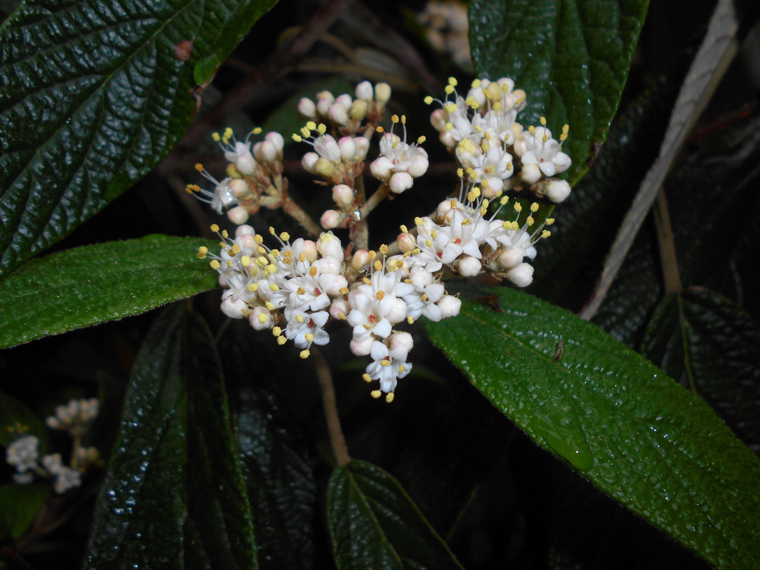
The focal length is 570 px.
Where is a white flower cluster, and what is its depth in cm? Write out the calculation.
Pixel: (330, 293)
Edge pixels: (198, 254), (455, 314)
Span in the image = √((455 − 198)² + (314 − 254)²) = 264 px
True span ≈ 4.2 cm
Distance from the camera = focal length × true span ÷ span in the image = 570 × 4.2 ÷ 264 = 9.1 cm
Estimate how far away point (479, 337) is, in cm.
9.3
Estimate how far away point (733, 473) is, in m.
0.084
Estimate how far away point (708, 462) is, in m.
0.084
